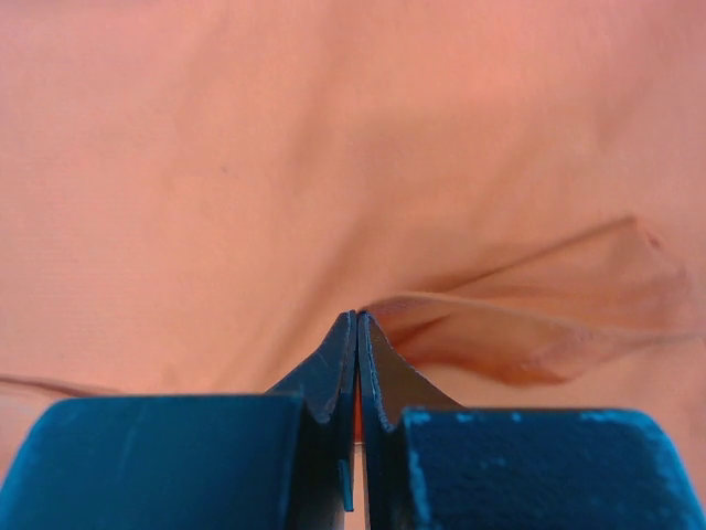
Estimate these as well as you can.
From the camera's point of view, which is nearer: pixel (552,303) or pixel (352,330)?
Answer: Measured from the camera, the closer of pixel (552,303) and pixel (352,330) is pixel (352,330).
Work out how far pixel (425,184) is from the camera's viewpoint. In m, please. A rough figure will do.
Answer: The camera is separated from pixel (425,184) by 0.17 metres.
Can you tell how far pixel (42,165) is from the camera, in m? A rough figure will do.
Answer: The scene depth at pixel (42,165) is 0.22 metres.
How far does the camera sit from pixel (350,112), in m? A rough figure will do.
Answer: In this image, the depth of pixel (350,112) is roughly 0.17 metres.
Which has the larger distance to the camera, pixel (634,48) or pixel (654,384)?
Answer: Between pixel (634,48) and pixel (654,384), the greater distance from the camera belongs to pixel (654,384).
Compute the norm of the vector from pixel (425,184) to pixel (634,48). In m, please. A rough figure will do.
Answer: The distance separating pixel (425,184) and pixel (634,48) is roughly 0.08 metres.
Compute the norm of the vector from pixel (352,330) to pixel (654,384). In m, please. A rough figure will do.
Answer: The vector from pixel (352,330) to pixel (654,384) has a length of 0.13 metres.
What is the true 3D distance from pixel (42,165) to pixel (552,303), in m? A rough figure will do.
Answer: From pixel (42,165) to pixel (552,303) it is 0.25 metres.
